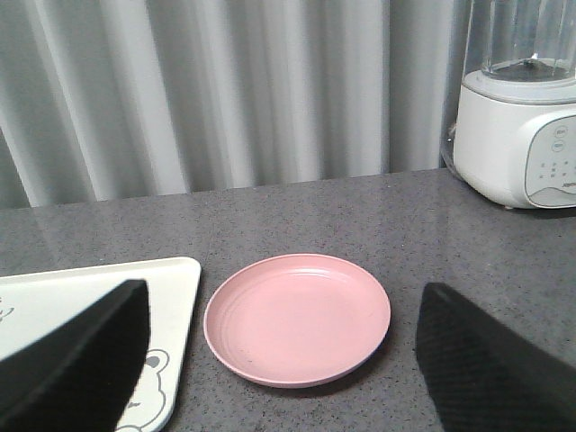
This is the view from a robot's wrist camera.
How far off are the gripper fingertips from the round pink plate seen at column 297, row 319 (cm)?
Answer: 38 cm
